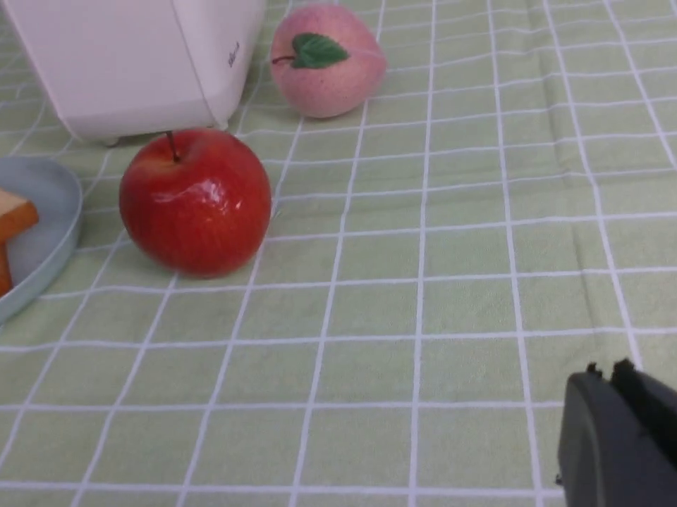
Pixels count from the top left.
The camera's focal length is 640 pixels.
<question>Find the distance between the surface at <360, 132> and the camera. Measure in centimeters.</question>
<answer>45.7</answer>
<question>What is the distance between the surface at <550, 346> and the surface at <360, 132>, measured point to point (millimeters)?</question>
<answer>228</answer>
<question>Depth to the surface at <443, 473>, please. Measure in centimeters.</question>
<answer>25.2</answer>
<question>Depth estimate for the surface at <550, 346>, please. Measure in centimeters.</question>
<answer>28.7</answer>
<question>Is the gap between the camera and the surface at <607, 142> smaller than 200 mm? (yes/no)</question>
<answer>no</answer>
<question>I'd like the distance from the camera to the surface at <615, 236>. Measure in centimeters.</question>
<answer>33.0</answer>
